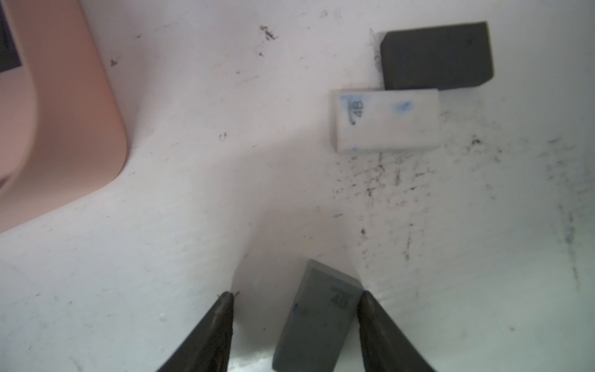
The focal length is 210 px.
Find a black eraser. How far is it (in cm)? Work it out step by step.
Pixel: (441, 57)
Edge pixels: (382, 64), (491, 52)
Span in the image = √((491 - 382)² + (64 - 52)²) = 110 px
Actual span ≈ 4.6 cm
Distance from the camera = focal length × actual span / span in the image = 210 × 4.6 / 110 = 8.8 cm
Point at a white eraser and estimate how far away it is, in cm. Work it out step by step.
Pixel: (385, 120)
Edge pixels: (336, 122), (439, 119)
Span in the image = √((439 - 336)² + (122 - 119)²) = 103 px
Actual span ≈ 4.5 cm
Distance from the camera = focal length × actual span / span in the image = 210 × 4.5 / 103 = 9.2 cm
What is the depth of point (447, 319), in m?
0.097
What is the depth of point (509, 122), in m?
0.099
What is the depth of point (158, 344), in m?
0.097
